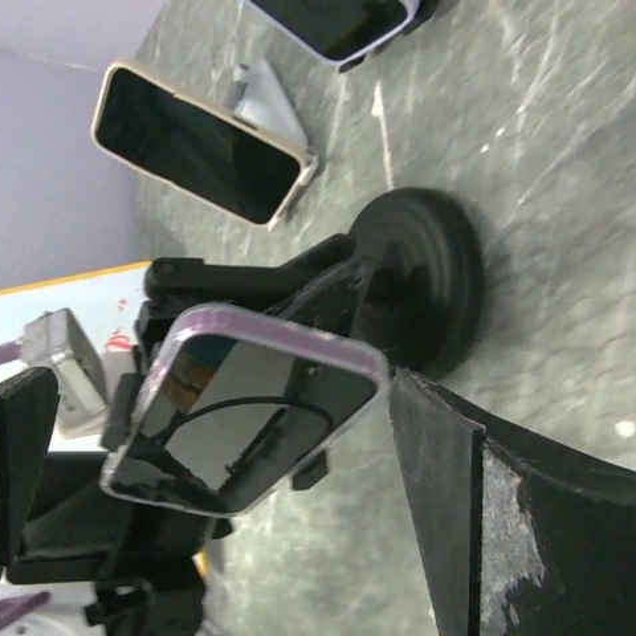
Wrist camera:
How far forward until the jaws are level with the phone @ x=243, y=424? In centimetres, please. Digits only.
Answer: 2.4
